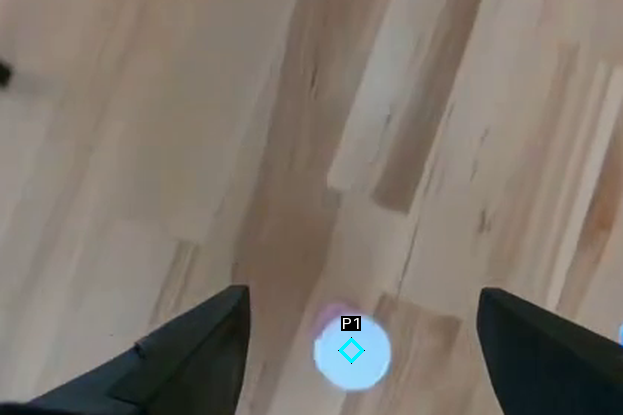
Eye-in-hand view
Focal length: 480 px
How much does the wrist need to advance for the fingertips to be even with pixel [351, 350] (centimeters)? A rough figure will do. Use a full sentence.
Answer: The along-axis distance from the fingertips to pixel [351, 350] works out to 5 cm.
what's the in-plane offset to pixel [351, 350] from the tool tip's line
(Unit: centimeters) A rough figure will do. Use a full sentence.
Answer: Lining the jaws up with pixel [351, 350] requires a translation of 0 cm to the left and 5 cm down.
